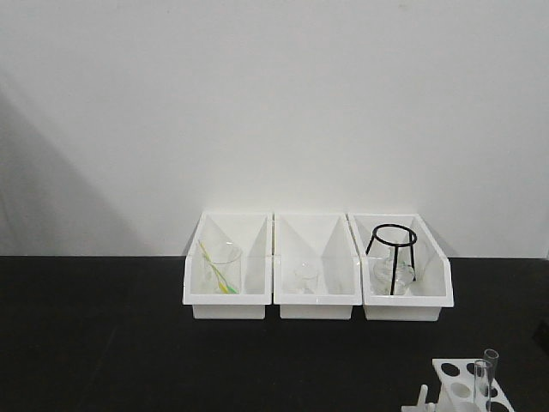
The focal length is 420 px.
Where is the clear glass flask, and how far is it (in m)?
(383, 280), 0.844 m
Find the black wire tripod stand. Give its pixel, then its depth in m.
(391, 224), 0.911 m
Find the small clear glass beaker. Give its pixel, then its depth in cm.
(305, 279), 87.3 cm
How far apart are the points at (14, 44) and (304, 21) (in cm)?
53.4
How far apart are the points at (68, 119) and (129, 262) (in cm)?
33.2
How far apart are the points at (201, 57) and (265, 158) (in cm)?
23.0
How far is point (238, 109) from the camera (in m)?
0.831
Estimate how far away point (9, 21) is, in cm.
76.2
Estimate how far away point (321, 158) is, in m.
0.867
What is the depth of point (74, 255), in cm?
97.0
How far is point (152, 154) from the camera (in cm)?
86.5
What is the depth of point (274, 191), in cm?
90.1
